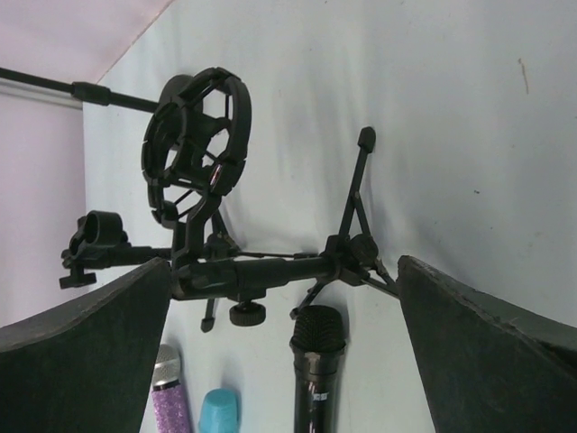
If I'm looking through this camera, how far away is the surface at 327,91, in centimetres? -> 37.9 centimeters
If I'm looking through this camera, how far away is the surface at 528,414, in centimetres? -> 7.0 centimeters
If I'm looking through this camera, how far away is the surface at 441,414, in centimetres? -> 10.9 centimeters
